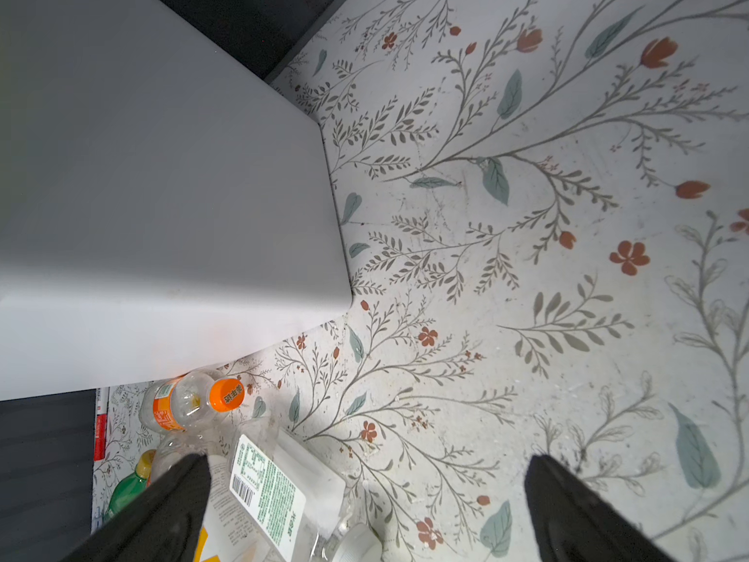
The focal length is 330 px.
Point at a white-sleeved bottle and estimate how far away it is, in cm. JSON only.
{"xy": [286, 486], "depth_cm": 26.1}
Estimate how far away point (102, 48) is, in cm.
17.0
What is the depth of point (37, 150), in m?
0.134
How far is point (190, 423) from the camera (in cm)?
35.8
